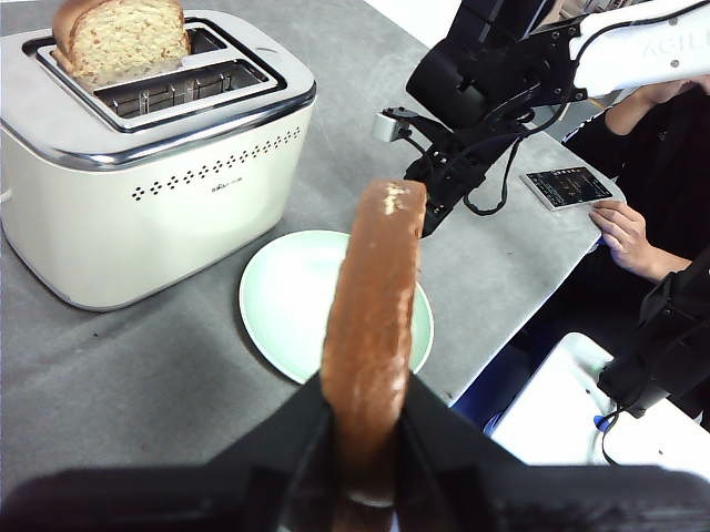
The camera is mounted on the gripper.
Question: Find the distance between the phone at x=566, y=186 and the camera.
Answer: approx. 84.8 cm

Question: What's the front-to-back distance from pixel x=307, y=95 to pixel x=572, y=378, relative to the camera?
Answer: approx. 13.6 cm

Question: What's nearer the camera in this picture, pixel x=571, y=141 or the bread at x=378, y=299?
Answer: the bread at x=378, y=299

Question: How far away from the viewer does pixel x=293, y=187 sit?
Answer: approx. 63.9 cm

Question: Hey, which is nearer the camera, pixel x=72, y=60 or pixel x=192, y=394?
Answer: pixel x=72, y=60

